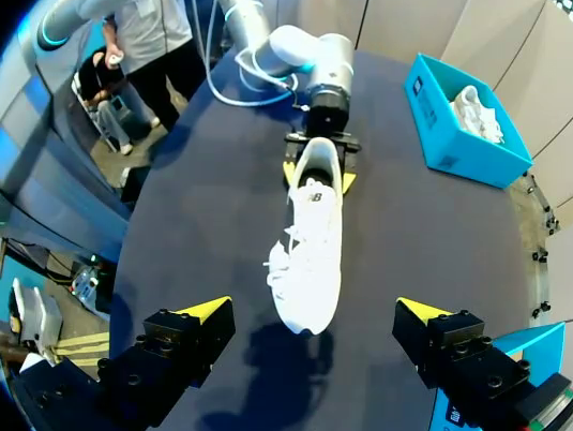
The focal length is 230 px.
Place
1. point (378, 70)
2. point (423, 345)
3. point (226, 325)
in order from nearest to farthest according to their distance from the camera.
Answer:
point (423, 345) < point (226, 325) < point (378, 70)

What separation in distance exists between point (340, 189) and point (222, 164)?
25.3 cm

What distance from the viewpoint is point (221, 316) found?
98 mm

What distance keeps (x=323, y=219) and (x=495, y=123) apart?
0.60 metres

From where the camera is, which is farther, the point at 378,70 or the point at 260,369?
the point at 378,70

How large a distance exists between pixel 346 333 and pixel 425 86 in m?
0.61

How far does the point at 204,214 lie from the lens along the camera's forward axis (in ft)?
1.33

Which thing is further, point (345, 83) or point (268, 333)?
point (345, 83)

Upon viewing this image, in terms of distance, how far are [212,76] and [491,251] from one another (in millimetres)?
929

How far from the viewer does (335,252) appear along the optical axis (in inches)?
11.73

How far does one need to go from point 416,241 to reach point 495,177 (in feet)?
1.09

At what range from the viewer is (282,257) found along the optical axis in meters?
0.31

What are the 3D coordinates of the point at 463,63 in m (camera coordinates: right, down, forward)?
(1.365, -1.262, 1.081)

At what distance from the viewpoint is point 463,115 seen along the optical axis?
0.47m

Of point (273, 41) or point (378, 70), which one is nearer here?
point (273, 41)

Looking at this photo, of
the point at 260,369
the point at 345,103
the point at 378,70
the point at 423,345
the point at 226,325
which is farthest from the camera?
the point at 378,70

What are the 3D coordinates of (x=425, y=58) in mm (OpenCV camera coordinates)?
(406, -493, 469)

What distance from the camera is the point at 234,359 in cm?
30.2

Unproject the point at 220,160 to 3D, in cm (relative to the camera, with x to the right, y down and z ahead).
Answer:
(-14.3, -11.6, 45.8)

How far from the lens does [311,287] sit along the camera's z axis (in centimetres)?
27.9

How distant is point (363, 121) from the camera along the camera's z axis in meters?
0.50

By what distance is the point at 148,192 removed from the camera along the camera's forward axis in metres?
0.43

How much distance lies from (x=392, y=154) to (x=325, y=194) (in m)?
0.27
